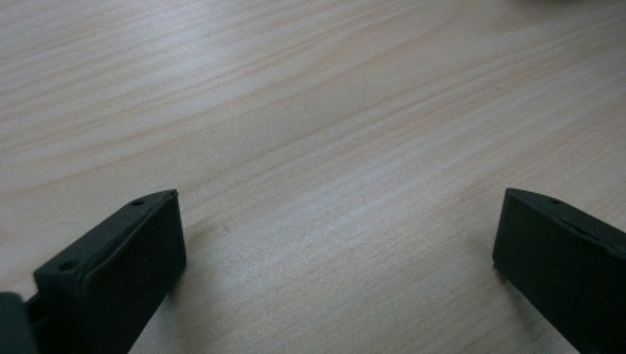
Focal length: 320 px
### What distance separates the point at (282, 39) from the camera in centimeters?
Roughly 14.0 centimeters.

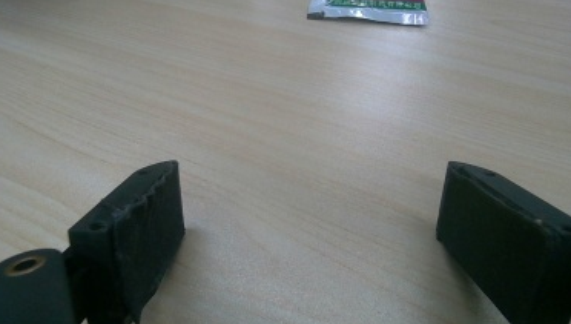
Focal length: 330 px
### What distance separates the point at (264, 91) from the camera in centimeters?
Roughly 15.2 centimeters.

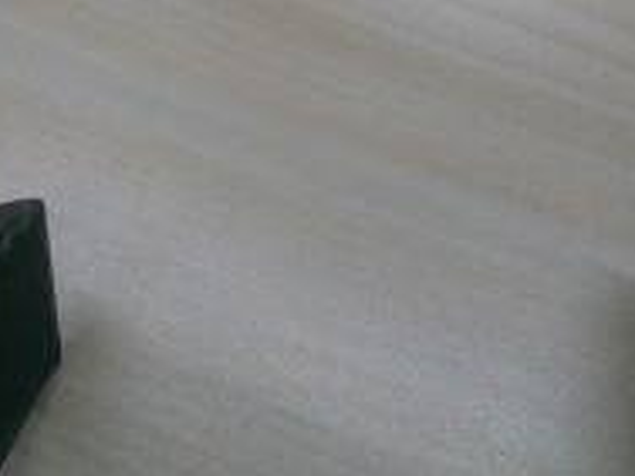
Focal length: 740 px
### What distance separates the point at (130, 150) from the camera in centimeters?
Roughly 11.6 centimeters.

